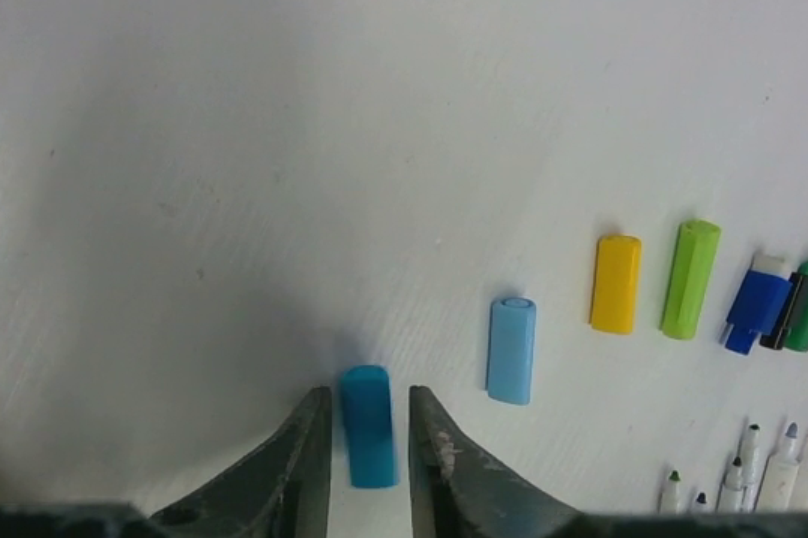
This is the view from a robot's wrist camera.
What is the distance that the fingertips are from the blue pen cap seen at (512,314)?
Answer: 5.0 cm
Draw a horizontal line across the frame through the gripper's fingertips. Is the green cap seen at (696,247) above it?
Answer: yep
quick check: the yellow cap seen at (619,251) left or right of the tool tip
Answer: right
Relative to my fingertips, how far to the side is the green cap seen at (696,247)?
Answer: right 11.2 cm
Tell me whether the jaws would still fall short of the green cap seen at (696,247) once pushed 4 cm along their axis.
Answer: yep
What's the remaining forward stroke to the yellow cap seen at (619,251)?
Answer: 5.2 cm
